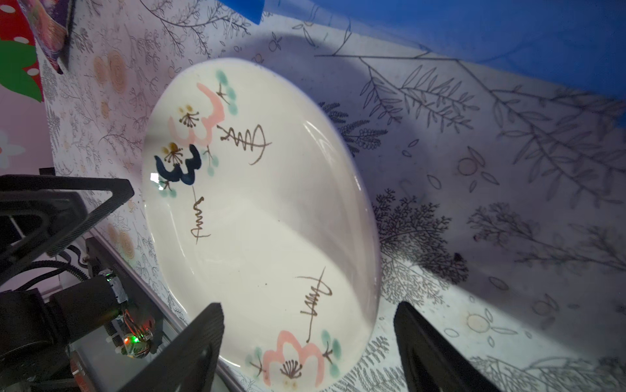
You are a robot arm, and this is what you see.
The actual distance between the point at column 362, row 243 and the point at column 210, row 134 is close to 11.8 cm.
The distance between the lens and the point at column 318, row 246 is 12.3 cm.
The point at column 362, row 243 sits 9.7 cm from the camera.
Of the point at column 166, row 20 and the point at column 272, row 130, the one sitting further away is the point at column 166, row 20.
The difference in camera distance, the point at column 199, row 244 minus the point at column 210, row 134, is 3.5 cm.
The camera is separated from the point at column 257, row 307 by 16.1 cm.
